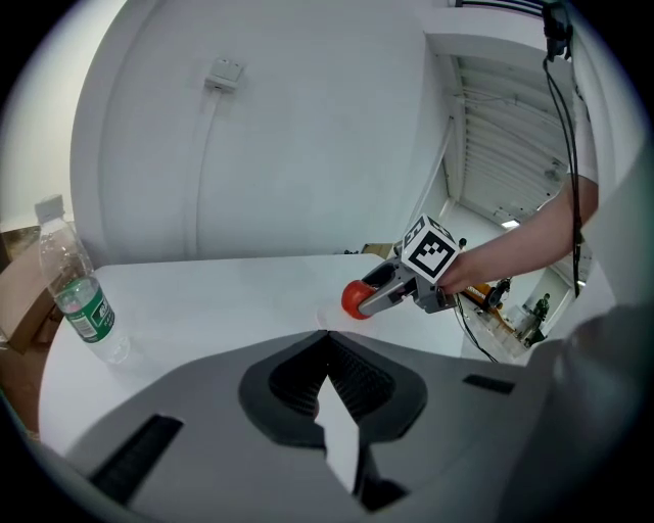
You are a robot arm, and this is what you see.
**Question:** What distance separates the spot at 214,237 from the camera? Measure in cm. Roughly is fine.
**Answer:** 42 centimetres

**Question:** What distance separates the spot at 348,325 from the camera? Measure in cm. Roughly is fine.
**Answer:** 34 centimetres

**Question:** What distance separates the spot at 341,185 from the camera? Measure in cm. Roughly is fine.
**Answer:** 67 centimetres

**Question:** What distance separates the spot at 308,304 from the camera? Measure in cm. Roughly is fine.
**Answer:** 35 centimetres

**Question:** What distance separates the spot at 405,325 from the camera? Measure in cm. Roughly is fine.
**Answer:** 40 centimetres

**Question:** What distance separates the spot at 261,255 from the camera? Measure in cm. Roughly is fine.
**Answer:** 58 centimetres

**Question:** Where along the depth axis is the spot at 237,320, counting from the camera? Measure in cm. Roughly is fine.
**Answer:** 25 centimetres

